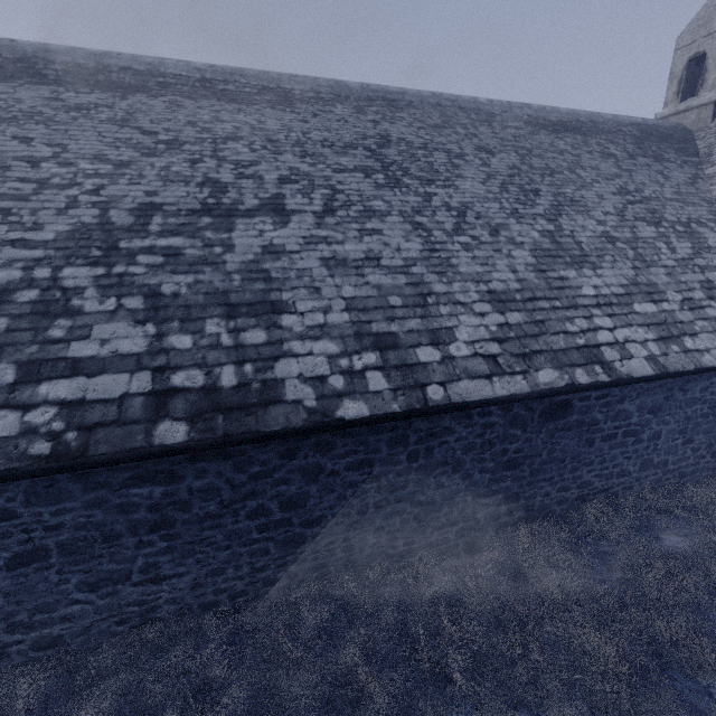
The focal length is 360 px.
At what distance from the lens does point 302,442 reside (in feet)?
14.6

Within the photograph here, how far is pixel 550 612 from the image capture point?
4.63 meters

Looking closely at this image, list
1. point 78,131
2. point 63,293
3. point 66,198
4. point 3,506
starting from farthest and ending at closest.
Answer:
point 78,131
point 66,198
point 63,293
point 3,506

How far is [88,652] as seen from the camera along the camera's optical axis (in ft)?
14.0

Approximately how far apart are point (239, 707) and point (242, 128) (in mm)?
9281

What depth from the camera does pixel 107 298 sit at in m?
4.58

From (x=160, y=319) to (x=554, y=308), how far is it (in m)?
6.12

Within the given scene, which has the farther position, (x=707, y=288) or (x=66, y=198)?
(x=707, y=288)

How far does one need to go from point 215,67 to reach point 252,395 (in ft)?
28.1

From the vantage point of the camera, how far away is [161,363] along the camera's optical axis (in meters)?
4.25

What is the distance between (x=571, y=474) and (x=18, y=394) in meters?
7.76

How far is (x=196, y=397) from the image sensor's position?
4.12m

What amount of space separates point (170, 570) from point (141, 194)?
18.3 feet

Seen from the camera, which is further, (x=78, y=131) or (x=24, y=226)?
(x=78, y=131)

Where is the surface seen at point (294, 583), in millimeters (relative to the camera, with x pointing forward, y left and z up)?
(4977, 879, -3134)

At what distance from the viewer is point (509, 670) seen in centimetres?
397

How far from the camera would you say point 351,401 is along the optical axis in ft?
14.7

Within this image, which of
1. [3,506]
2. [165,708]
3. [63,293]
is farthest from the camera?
[63,293]

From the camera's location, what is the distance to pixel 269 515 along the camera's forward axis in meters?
4.58

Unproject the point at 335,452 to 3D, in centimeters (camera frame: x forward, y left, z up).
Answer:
(462, 30, -122)

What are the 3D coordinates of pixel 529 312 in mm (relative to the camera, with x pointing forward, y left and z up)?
(5988, -2873, 758)

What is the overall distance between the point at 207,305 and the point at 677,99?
1803 centimetres

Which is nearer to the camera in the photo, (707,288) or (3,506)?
(3,506)
